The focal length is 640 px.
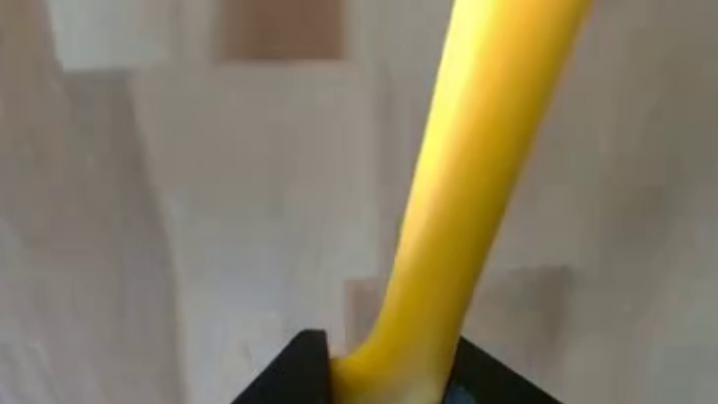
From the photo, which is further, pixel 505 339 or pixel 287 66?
pixel 505 339

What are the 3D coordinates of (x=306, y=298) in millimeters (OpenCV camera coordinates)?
(-9, 17, 111)

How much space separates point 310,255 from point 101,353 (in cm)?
4.2

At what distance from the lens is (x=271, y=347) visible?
11.3 cm

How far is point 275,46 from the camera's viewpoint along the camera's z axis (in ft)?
0.309

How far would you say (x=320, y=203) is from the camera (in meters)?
0.104

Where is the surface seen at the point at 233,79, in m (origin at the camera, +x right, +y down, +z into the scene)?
(-0.019, -0.018, 0.095)

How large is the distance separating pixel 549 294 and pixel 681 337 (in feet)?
0.101

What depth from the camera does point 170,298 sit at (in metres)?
0.107

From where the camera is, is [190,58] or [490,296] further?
[490,296]

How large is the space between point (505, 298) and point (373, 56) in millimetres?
50

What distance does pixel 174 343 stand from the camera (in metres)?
0.110

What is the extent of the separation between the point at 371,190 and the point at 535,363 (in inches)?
1.95

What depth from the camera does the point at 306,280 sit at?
0.358ft

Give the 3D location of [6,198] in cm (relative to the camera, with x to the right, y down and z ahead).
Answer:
(-5.5, -0.1, 9.6)

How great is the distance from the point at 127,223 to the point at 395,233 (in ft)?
0.144

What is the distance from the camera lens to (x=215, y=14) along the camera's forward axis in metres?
0.091

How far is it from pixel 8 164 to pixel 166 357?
42 mm

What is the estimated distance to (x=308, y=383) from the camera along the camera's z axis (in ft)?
0.274

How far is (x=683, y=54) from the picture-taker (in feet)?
0.340

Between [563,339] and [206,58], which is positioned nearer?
[206,58]
